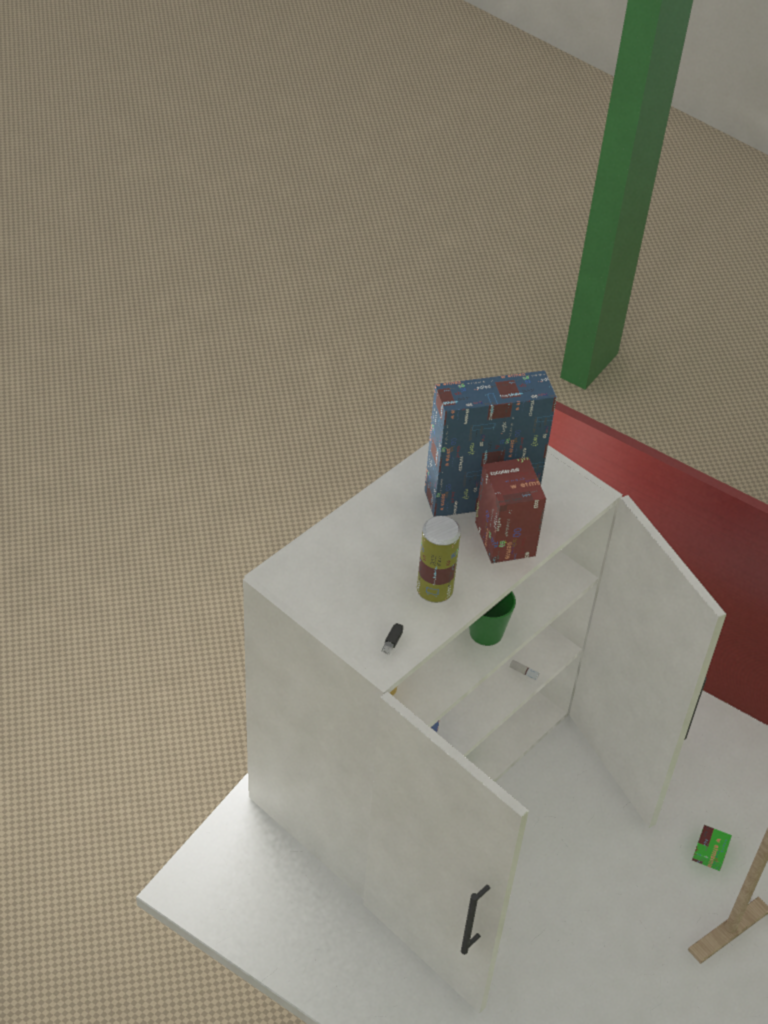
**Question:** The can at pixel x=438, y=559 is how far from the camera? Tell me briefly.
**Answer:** Roughly 2.19 m.

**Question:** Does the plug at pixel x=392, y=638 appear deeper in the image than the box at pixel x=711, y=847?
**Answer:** no

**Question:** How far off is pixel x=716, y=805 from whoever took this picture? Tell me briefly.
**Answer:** Maybe 2.73 m.

